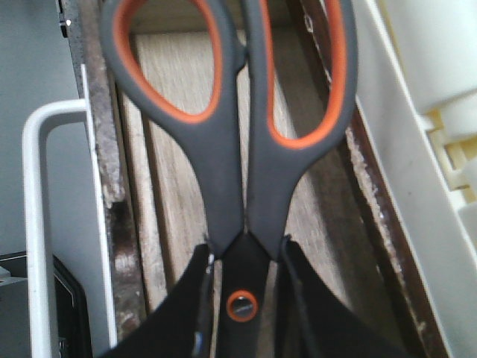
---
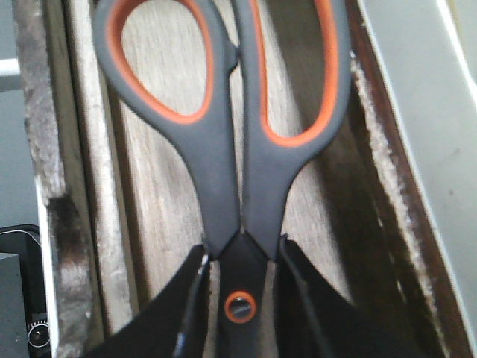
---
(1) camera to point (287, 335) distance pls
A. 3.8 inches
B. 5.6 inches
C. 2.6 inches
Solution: A.
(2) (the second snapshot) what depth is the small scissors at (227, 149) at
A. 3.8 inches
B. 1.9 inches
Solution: A.
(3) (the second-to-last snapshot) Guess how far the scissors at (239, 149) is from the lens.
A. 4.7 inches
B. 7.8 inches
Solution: A.
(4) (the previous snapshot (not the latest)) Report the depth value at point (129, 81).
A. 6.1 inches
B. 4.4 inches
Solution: B.
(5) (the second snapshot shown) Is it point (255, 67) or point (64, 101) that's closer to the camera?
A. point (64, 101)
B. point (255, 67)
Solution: B.
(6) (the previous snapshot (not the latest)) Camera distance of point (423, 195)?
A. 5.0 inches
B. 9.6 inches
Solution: A.
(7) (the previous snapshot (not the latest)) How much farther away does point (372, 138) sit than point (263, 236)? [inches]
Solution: 1.0 inches.
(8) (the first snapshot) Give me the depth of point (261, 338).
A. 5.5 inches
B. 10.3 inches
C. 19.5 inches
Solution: A.
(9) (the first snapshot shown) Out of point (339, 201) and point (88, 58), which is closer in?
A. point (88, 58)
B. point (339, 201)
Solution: A.
